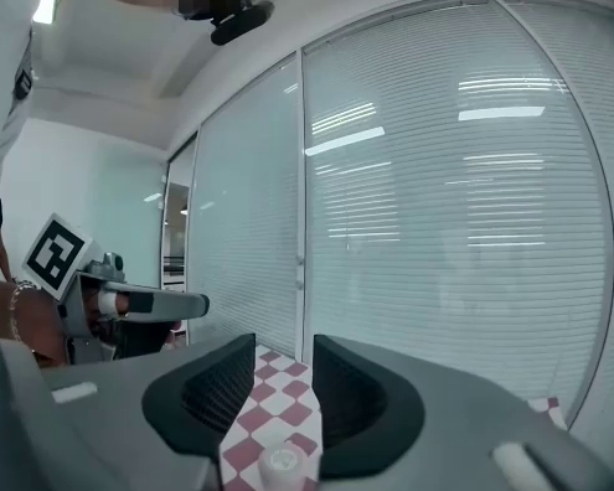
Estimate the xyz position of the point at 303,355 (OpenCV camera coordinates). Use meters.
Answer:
(-0.010, 0.503, 0.790)

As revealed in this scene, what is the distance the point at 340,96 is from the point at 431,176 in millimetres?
556

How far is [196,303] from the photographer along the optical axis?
0.16 m

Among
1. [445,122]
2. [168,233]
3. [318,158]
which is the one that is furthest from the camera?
[168,233]

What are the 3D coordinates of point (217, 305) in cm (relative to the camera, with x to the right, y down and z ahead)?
(-63.4, 43.5, 122.0)

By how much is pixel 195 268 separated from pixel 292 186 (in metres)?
1.18

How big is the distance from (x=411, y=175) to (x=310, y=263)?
0.50 m

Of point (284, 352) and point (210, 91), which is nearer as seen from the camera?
point (284, 352)

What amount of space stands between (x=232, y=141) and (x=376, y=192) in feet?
3.75

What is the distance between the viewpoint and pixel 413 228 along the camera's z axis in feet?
1.92

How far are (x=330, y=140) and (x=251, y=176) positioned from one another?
1.761 ft

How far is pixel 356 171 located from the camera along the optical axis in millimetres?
695

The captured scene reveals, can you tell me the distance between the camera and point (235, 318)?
1098 mm

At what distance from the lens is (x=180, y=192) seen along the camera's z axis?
8.137 ft

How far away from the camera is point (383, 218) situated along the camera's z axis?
637mm

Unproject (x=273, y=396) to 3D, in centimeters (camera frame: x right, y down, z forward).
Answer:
(-11.1, 55.6, 57.4)

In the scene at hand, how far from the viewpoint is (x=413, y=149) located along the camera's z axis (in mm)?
588

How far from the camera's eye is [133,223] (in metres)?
1.94

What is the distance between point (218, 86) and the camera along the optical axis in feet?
5.00

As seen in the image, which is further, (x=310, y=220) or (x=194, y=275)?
(x=194, y=275)

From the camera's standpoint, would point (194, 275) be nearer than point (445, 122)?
No

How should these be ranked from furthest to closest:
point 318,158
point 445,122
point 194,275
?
1. point 194,275
2. point 318,158
3. point 445,122

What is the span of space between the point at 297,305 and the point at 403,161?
2.314 ft
